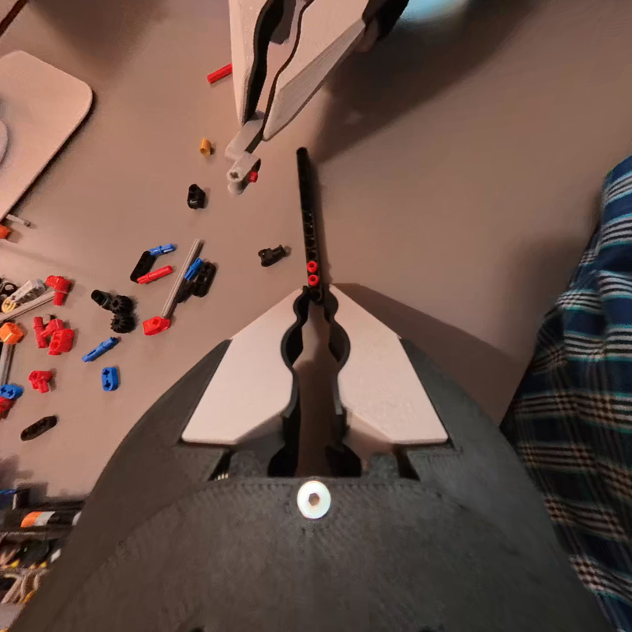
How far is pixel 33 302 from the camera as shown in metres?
0.193

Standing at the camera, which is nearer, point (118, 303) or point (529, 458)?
point (529, 458)

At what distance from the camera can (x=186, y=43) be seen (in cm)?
22.7

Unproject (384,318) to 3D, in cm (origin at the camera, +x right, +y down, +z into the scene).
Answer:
(3.7, 0.1, 14.4)

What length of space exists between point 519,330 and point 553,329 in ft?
0.041

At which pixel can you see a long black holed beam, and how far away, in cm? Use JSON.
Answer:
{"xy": [309, 219], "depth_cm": 16.3}

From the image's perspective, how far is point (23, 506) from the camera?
0.507 feet

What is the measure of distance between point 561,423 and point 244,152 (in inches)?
7.23

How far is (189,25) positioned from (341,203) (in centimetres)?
23.3

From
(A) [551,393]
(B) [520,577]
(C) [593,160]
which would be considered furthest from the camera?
(C) [593,160]

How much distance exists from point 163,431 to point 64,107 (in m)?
0.333

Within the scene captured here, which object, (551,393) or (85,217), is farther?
(85,217)

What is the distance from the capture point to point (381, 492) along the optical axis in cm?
5.0

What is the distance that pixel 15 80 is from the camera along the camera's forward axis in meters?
0.262

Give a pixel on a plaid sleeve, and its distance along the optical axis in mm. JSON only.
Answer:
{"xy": [581, 376], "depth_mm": 94}

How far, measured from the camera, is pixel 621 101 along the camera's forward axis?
0.466ft

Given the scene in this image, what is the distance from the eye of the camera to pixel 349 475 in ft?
0.429

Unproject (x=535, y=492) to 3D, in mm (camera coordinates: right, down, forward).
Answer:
(44, 36, 54)

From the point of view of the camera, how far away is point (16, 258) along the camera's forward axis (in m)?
0.212
